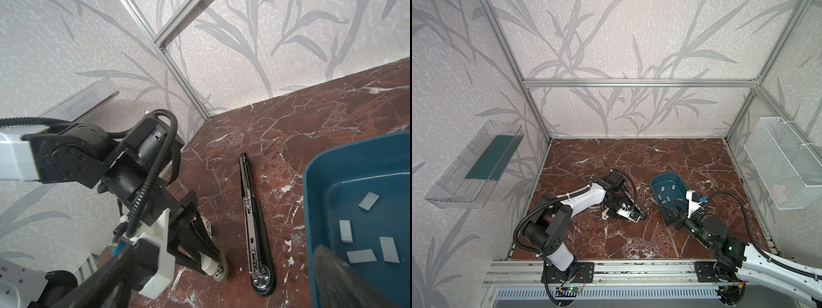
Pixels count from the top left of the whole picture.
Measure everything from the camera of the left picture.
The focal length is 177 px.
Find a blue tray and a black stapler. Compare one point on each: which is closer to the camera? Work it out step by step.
Blue tray: at (371, 157), depth ≈ 25.5 cm
Black stapler: at (261, 238), depth ≈ 29.0 cm
Depths: 25.5 < 29.0
Answer: blue tray
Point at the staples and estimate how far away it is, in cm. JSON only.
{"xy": [389, 249], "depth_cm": 20.2}
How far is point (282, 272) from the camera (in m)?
0.254
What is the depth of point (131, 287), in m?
0.089
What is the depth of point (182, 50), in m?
0.775
